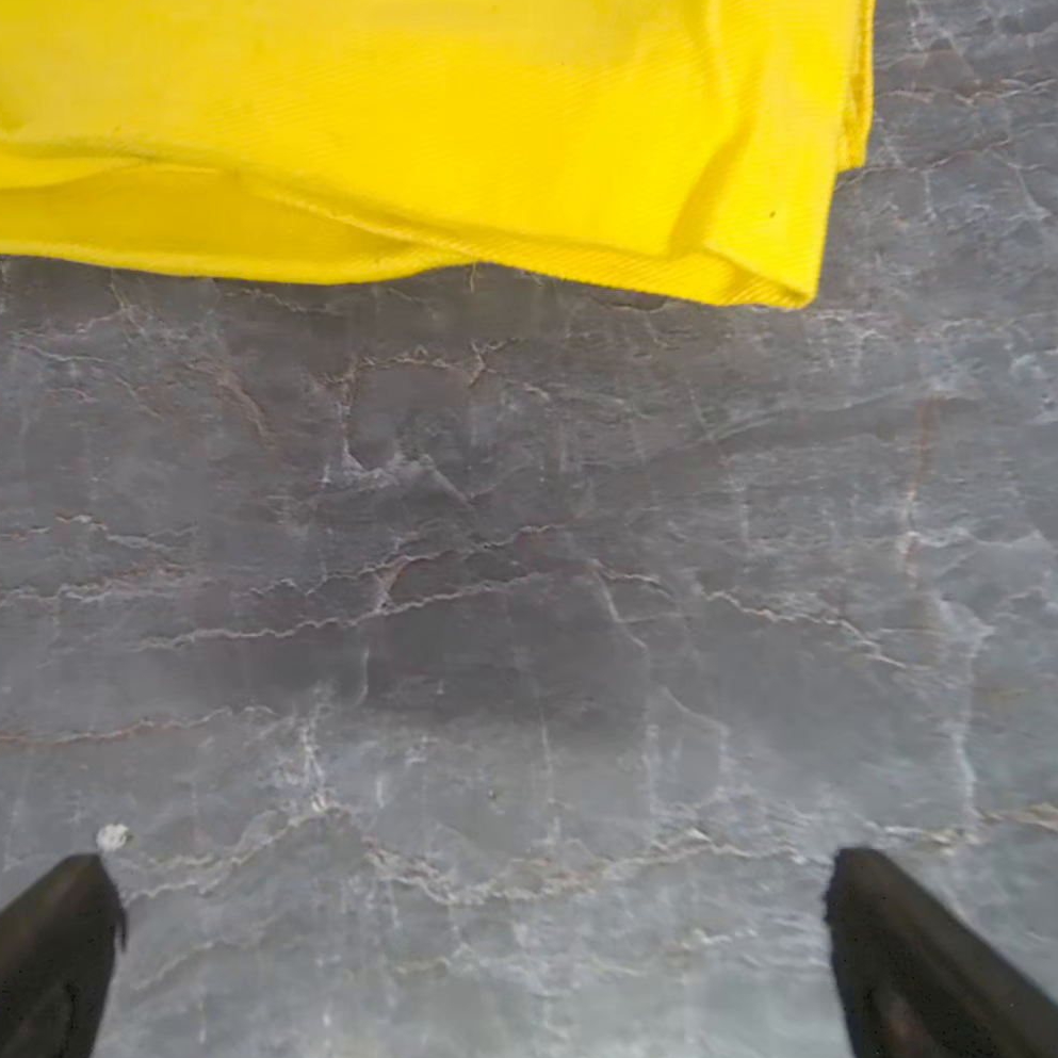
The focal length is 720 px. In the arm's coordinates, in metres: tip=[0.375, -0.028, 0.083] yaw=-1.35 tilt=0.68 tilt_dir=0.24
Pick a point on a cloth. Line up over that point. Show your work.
Cloth: pixel (292, 70)
Going straight down, the gripper lands at: (459, 795)
Error right in the picture ≈ -0.034 m
Error up in the picture ≈ 0.143 m
Picture right, in the arm's axes = (cos(yaw), sin(yaw)) = (cos(-1.35), sin(-1.35)) = (0.219, -0.976)
Picture up, in the arm's axes = (-sin(yaw), cos(yaw)) = (0.976, 0.219)
Move = error right * picture right + error up * picture up = -0.034 * (0.219, -0.976) + 0.143 * (0.976, 0.219) = (0.132, 0.065) m
Goal = tip + move = (0.375, -0.028) + (0.132, 0.065) = (0.507, 0.037) m
Length of the move = sqrt(0.132^2 + 0.065^2) = 0.147 m
Lined up to begin with (within 0.02 m)? 0.147 >= 0.02, so no
